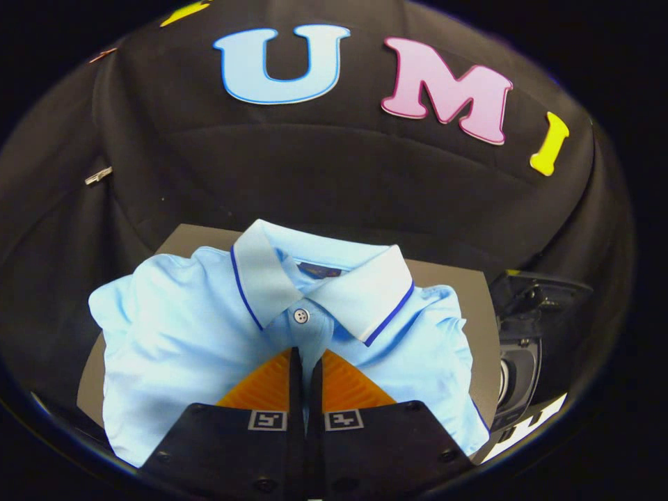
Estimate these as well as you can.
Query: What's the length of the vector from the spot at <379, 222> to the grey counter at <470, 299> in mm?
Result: 537 mm
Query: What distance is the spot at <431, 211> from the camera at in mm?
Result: 667 mm
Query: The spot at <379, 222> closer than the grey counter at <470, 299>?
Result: no
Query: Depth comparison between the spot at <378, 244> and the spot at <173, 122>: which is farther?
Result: the spot at <378, 244>
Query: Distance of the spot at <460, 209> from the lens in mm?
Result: 648 mm
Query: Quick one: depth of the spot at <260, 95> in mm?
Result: 417 mm
